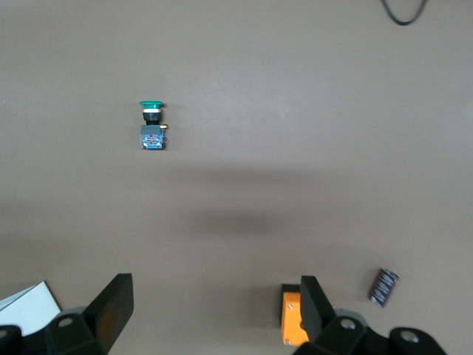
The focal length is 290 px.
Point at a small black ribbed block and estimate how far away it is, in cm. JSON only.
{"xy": [383, 286], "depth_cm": 50.8}
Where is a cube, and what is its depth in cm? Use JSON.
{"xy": [292, 319], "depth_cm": 47.7}
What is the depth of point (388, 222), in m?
0.51
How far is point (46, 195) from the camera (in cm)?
51.7
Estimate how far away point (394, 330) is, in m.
0.10
